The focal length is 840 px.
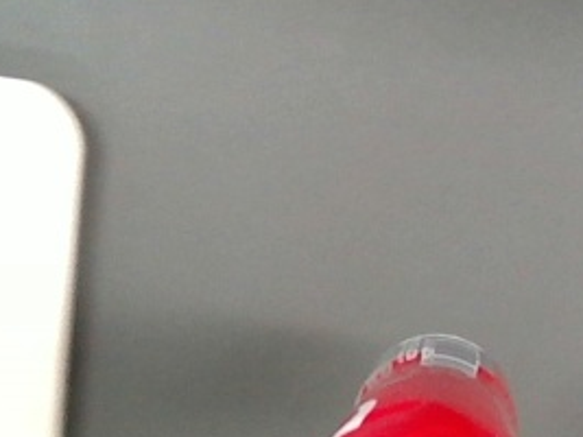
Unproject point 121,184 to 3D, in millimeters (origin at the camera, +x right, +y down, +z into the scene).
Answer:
(-90, -17, 487)

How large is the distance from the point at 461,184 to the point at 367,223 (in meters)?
0.055

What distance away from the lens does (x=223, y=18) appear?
1.545ft

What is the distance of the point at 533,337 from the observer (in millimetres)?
448

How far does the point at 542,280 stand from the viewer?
1.463 ft

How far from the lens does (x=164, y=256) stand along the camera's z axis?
1.592 ft

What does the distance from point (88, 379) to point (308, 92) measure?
204mm

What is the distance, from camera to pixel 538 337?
448 millimetres

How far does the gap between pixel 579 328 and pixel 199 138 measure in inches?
9.14

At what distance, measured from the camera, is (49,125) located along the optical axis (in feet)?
1.608

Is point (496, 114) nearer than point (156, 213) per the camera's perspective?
Yes

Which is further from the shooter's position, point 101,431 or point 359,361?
point 101,431

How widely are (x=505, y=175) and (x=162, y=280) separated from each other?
0.198m

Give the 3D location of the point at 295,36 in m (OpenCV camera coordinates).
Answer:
(0.004, -0.096, 0.464)

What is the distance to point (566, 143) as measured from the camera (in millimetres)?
440

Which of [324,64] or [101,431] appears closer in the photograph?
[324,64]

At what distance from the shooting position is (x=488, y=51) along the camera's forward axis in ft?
1.460

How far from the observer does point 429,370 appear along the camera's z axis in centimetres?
23.8

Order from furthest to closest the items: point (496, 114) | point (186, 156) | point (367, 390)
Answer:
1. point (186, 156)
2. point (496, 114)
3. point (367, 390)

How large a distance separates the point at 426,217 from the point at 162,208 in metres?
0.145

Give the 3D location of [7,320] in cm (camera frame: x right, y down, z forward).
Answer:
(-15.6, 5.8, 50.2)

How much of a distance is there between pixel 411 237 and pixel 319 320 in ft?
0.226

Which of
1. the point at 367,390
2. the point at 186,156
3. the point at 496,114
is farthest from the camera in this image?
the point at 186,156
